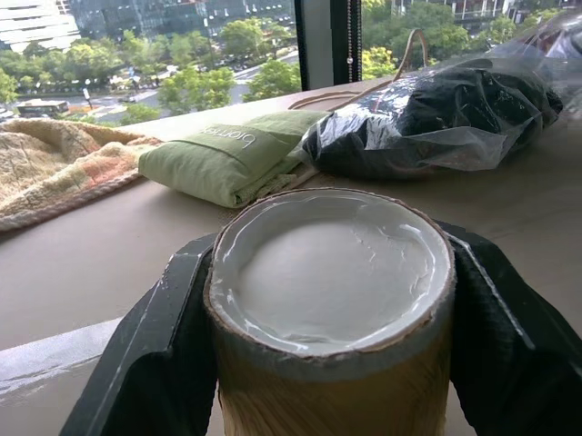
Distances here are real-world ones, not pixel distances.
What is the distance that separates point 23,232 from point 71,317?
0.410 ft

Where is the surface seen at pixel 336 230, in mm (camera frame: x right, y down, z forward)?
(11, 2, 83)

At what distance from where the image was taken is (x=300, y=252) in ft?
0.259

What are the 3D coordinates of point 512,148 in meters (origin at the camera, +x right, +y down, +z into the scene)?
(0.153, -0.049, 0.247)

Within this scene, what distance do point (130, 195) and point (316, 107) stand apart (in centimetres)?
23.4

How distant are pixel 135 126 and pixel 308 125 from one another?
257 mm

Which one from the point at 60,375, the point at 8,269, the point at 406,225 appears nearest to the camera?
the point at 406,225

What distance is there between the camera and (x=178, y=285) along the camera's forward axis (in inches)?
2.71

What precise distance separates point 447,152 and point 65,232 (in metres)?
0.260

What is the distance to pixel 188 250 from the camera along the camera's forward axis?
0.264ft

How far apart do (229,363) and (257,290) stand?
1.4cm

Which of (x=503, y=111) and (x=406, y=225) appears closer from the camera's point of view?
(x=406, y=225)

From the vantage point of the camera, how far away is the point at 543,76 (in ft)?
0.858

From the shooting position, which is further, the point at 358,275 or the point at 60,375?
the point at 60,375

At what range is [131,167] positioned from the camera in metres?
0.314

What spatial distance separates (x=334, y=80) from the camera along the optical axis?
81.9cm

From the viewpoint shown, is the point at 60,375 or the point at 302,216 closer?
the point at 302,216

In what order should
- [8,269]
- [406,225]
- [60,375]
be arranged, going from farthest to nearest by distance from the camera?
1. [8,269]
2. [60,375]
3. [406,225]

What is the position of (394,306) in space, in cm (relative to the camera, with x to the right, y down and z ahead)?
(1.9, 1.6, 6.5)

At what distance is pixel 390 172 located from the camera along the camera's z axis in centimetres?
24.8

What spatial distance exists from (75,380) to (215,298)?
4.51 inches

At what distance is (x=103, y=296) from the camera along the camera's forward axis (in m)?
0.184

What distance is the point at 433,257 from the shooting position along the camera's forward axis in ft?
0.235
